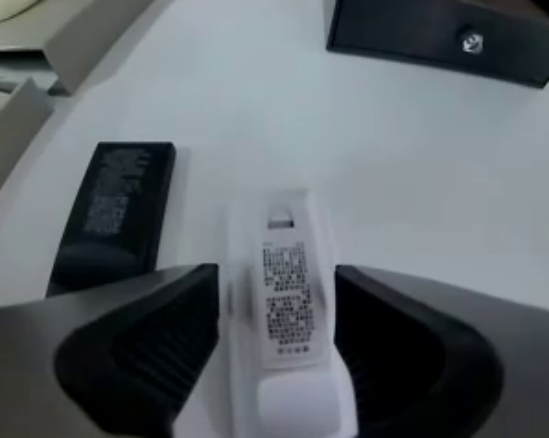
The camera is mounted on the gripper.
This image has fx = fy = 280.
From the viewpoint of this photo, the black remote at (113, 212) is 5.0 inches away.
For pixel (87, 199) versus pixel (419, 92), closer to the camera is pixel (87, 199).
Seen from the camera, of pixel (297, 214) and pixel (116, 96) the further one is pixel (116, 96).
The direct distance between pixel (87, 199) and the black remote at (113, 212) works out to 0.7 inches.
